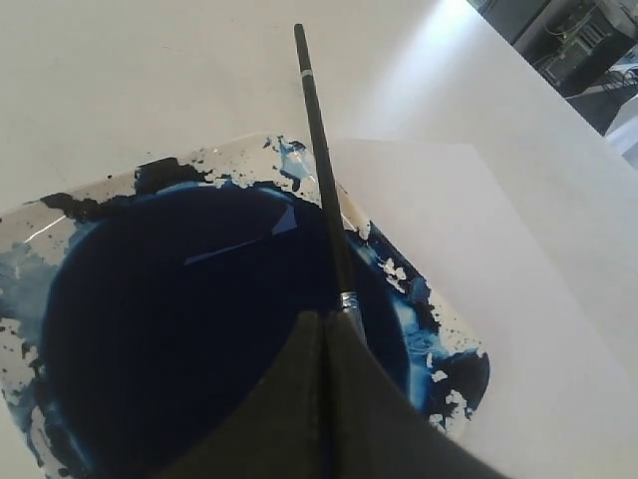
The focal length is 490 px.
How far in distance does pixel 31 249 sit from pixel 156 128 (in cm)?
12.8

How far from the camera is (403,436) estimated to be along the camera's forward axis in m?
0.069

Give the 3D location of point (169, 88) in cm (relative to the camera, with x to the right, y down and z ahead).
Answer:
(-11.3, -9.8, 37.6)

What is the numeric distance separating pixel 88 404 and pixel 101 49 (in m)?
0.266

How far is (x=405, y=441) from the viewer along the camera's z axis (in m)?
0.067

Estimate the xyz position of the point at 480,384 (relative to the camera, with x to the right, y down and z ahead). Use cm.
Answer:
(9.9, 10.2, 30.0)

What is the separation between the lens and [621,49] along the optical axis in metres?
2.239

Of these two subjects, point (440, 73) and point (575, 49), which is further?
point (575, 49)

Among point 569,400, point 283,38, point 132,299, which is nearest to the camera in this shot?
point 132,299

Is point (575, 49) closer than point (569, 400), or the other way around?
point (569, 400)

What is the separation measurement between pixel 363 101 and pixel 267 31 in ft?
0.385

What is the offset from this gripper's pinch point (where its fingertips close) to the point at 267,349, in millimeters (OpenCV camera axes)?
(-29, 41, 149)

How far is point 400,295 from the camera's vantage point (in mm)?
327

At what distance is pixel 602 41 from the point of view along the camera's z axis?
213.1cm

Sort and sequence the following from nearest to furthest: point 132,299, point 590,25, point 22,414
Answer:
1. point 22,414
2. point 132,299
3. point 590,25

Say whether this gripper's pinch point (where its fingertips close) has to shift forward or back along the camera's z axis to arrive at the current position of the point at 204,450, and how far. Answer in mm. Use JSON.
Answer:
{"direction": "back", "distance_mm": 55}

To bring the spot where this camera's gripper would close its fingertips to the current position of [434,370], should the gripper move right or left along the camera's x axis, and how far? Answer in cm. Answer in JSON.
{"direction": "right", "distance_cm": 6.9}

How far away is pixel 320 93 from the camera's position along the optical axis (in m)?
0.461

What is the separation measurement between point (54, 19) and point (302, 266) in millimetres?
265

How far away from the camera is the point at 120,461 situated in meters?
0.209

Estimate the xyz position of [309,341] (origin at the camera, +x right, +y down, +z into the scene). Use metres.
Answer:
(-0.002, 0.025, 0.098)

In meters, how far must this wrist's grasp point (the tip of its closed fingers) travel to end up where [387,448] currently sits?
0.055

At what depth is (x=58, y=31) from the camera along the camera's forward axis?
14.33 inches

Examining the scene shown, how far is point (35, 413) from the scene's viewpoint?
20.6 cm

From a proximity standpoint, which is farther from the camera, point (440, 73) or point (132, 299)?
point (440, 73)

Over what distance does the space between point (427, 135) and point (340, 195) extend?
0.179 m

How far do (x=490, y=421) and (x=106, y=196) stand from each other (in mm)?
273
